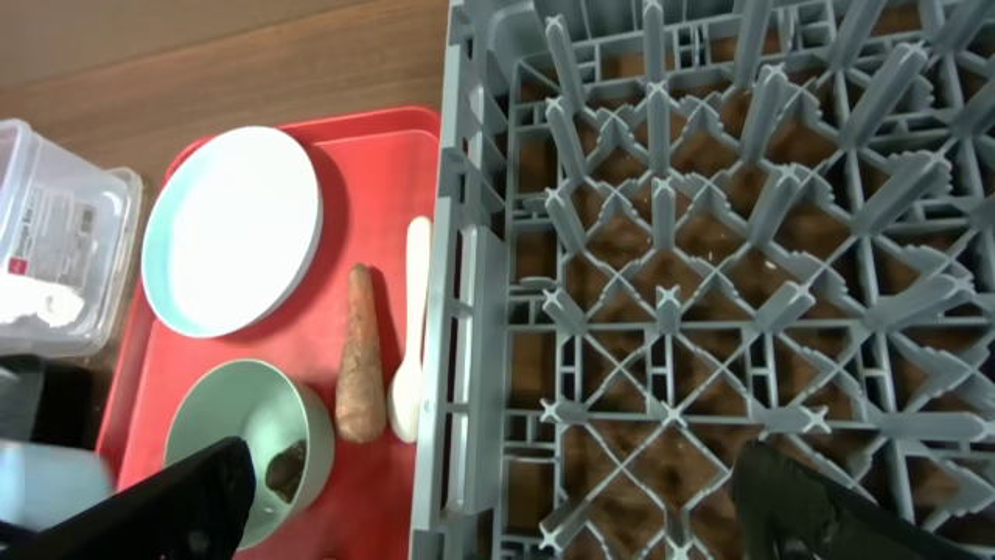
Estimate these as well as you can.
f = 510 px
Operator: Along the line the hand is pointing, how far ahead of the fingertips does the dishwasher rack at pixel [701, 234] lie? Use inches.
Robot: 8.6 inches.
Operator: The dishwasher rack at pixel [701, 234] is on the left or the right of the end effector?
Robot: Right.
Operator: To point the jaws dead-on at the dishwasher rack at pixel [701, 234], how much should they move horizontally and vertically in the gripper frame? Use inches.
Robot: 5.0 inches right, 1.2 inches down.
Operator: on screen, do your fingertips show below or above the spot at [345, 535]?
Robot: Above.
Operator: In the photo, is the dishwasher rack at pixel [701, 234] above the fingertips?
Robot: Yes.
